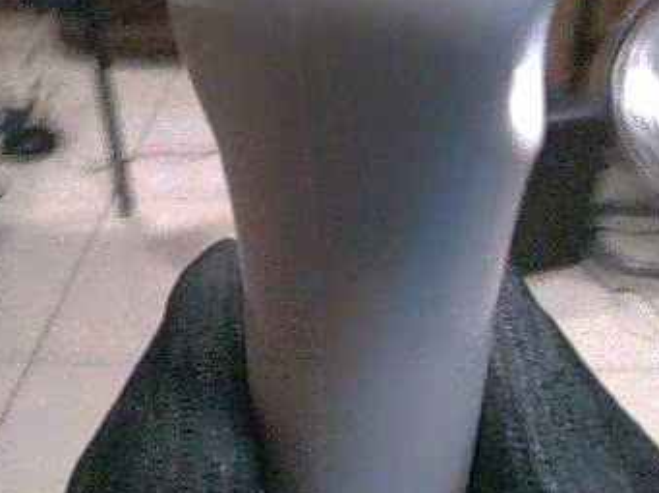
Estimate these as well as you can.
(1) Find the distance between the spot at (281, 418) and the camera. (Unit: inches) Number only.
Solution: 2.4
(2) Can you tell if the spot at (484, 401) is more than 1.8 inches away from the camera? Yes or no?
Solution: Yes.
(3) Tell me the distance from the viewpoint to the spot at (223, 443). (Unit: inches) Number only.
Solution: 2.5
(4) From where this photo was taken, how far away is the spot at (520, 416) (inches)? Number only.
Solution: 2.6
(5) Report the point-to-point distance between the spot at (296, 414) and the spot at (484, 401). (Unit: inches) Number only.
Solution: 0.7
